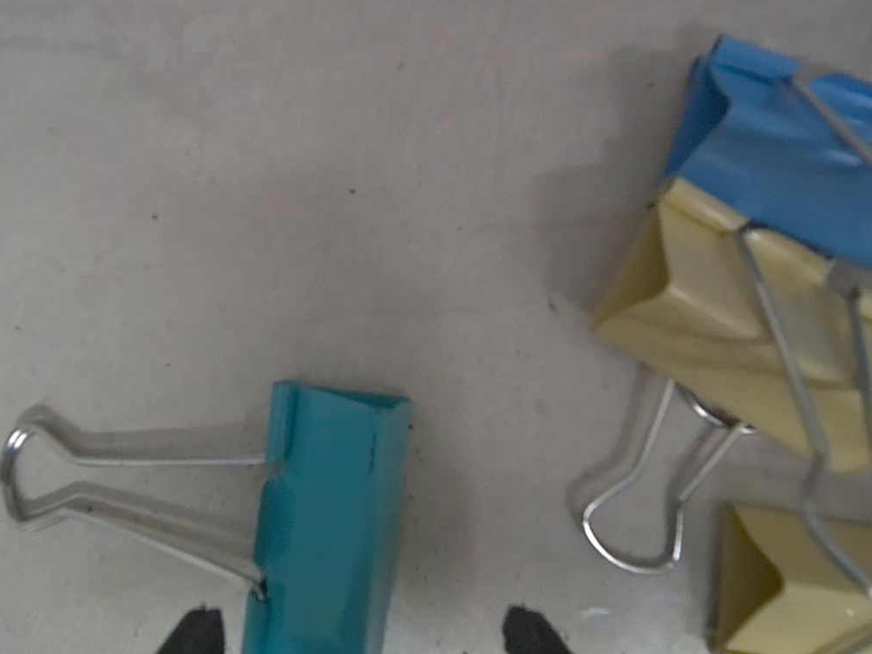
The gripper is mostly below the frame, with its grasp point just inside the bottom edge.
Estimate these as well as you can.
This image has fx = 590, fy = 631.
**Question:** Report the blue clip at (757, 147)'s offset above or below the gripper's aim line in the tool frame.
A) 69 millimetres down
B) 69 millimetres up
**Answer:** B

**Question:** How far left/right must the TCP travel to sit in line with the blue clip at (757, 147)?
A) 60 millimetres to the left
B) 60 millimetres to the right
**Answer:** B

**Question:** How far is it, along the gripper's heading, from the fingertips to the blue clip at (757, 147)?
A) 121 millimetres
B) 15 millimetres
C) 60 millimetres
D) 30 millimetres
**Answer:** D

